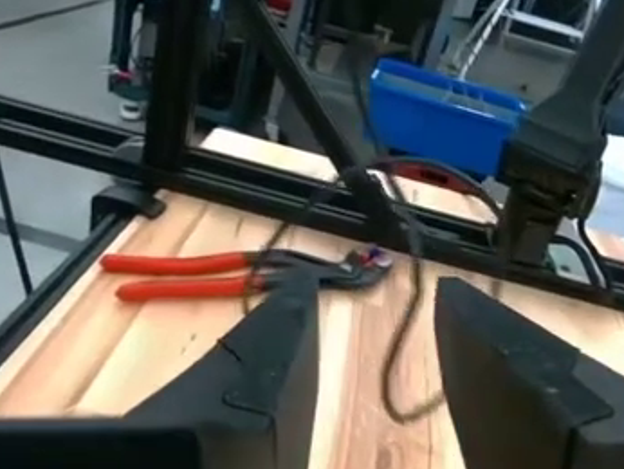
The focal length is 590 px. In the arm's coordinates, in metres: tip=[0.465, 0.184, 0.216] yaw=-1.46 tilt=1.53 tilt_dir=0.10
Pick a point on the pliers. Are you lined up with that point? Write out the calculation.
Pliers: pixel (361, 269)
Spot straight below the gripper: below the picture
Gap right in the picture ≈ 0.058 m
Gap up in the picture ≈ 0.347 m
Picture right, in the arm's axes = (cos(yaw), sin(yaw)) = (cos(-1.46), sin(-1.46)) = (0.111, -0.994)
Picture up, in the arm's axes = (-sin(yaw), cos(yaw)) = (0.994, 0.111)
Move = gap right × picture right + gap up × picture up = 0.058 × (0.111, -0.994) + 0.347 × (0.994, 0.111) = (0.351, -0.019) m
New position = tip + move = (0.465, 0.184) + (0.351, -0.019) = (0.816, 0.165) m
Distance to move = √(0.351² + (-0.019)²) = 0.352 m
Lined up (within 0.02 m)? 0.352 ≥ 0.02, so no
